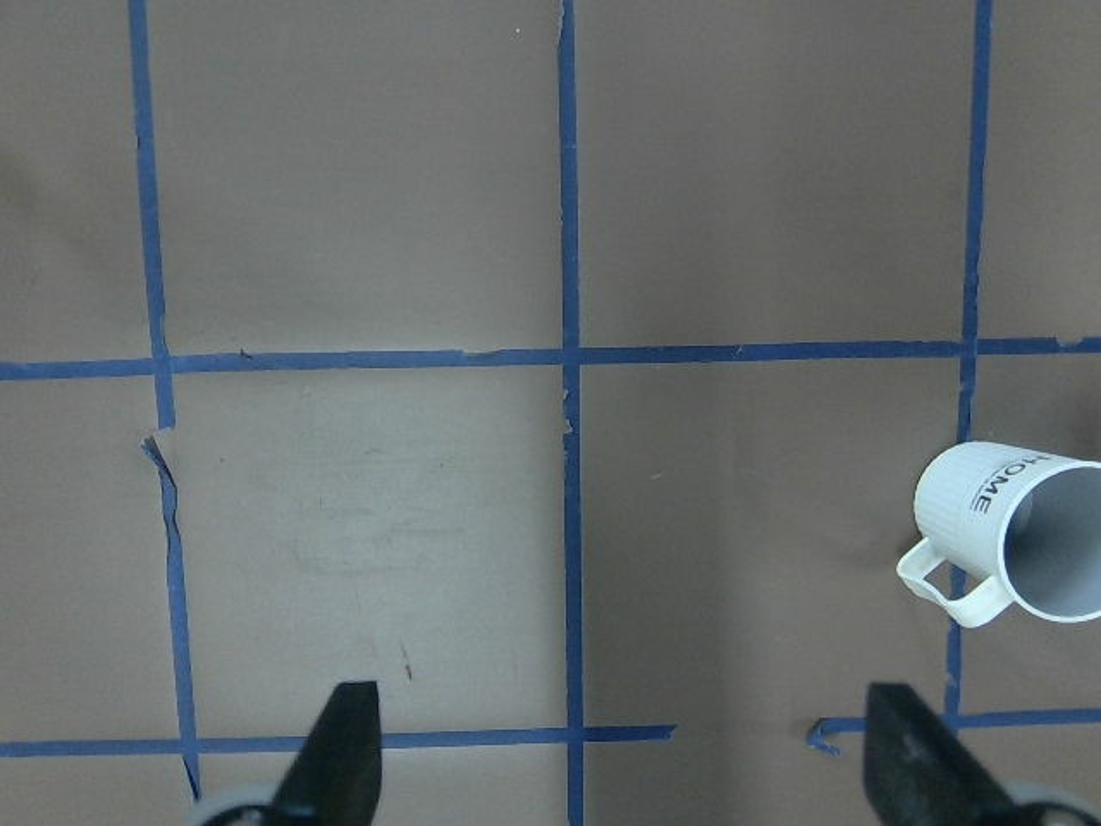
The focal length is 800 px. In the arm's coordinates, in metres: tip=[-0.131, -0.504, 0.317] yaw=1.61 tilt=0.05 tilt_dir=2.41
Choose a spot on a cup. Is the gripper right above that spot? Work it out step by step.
Cup: at (1003, 511)
Spot straight below the gripper: (560, 471)
Gap right in the image ≈ 0.218 m
Gap up in the image ≈ -0.013 m
Image right, in the arm's axes = (cos(yaw), sin(yaw)) = (cos(1.61), sin(1.61)) = (-0.039, 0.999)
Image up, in the arm's axes = (-sin(yaw), cos(yaw)) = (-0.999, -0.039)
Move = gap right * image right + gap up * image up = 0.218 * (-0.039, 0.999) + (-0.013) * (-0.999, -0.039) = (0.004, 0.218) m
Target = tip + move = (-0.131, -0.504) + (0.004, 0.218) = (-0.127, -0.286) m
Length of the move = sqrt(0.004^2 + 0.218^2) = 0.218 m
Lined up (within 0.02 m)? 0.218 >= 0.02, so no
